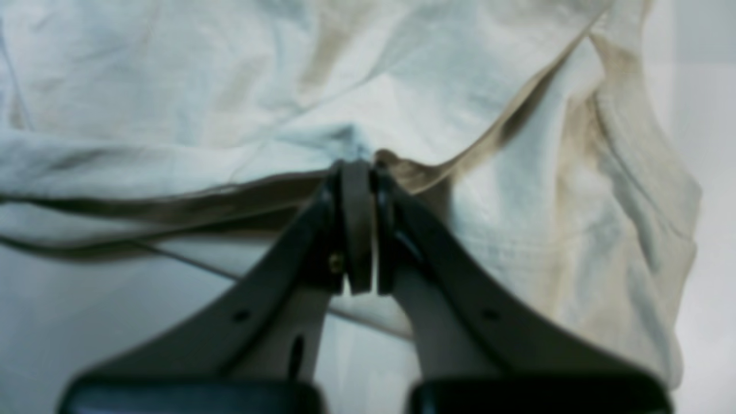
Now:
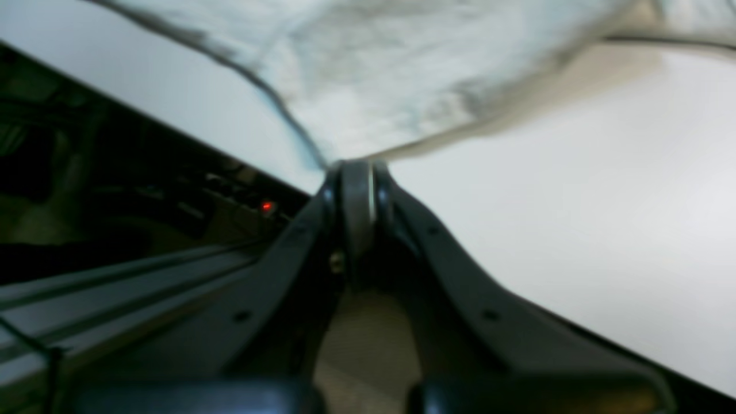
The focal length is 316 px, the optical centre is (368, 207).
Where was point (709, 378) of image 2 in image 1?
out of view
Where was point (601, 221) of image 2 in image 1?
out of view
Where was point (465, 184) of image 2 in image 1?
out of view
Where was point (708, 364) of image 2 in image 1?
out of view
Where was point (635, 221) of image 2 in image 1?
out of view
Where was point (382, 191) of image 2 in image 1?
on the gripper
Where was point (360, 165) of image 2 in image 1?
on the gripper
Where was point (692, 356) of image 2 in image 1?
out of view
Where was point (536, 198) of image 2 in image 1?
out of view
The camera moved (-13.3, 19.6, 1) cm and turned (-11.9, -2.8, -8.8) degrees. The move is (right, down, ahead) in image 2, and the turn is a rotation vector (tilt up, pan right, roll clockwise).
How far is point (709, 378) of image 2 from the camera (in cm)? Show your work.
In image 1: out of view, so can't triangulate
Depth: about 15.5 cm
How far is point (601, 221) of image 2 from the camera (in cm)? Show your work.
In image 1: out of view, so can't triangulate
Depth: about 15.9 cm
